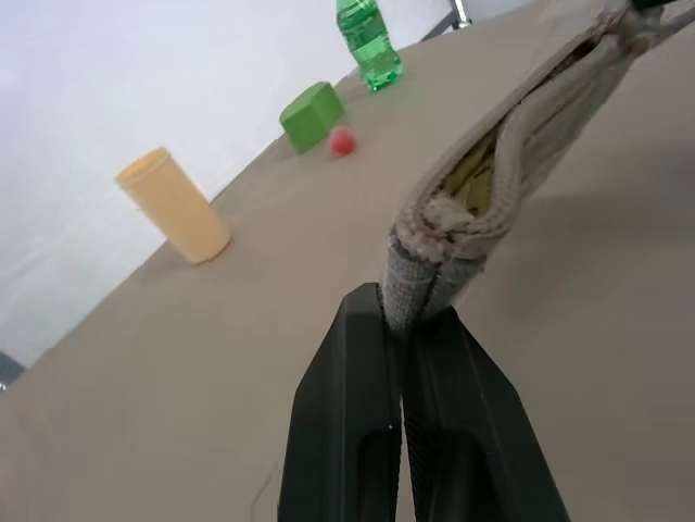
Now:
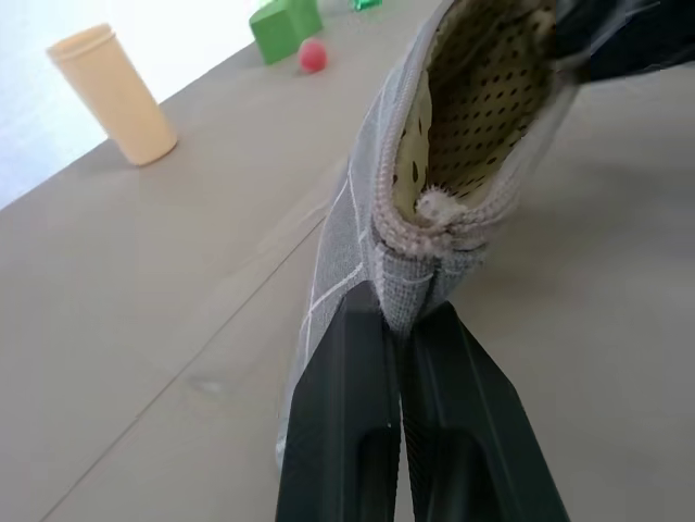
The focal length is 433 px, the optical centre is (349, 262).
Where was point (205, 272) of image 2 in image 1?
[278, 356]
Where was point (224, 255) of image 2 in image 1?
[293, 337]
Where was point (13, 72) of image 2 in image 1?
[83, 199]
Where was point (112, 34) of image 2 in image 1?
[168, 155]
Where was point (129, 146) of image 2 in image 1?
[189, 248]
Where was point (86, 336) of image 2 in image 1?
[177, 432]
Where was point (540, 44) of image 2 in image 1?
moved
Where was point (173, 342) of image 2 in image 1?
[259, 427]
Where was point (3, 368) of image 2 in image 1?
[106, 471]
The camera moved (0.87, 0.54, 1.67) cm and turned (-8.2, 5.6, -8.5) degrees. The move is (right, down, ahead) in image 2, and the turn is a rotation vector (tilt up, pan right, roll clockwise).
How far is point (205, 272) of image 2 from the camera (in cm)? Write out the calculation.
Match in image 1: (278, 356)
Lens distortion: small
Corrected for the turn = (278, 356) rotated by (8.2, -5.6, 8.5) degrees = (227, 280)
Parallax in x = 227 - 205 = 22 px
Pixels from centre = 227 - 349 = -122 px
Depth = (focal length · move right - pixels from centre · move ahead) / parallax = (433 · 0.87 - (-122) · 1.67) / 22 = (376.71 - (-203.74)) / 22 = 580.45 / 22 = 26.4 cm
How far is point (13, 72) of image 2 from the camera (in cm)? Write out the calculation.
Match in image 1: (83, 199)
Lens distortion: too large to triangulate
Depth by eye ≈ 58.7 cm
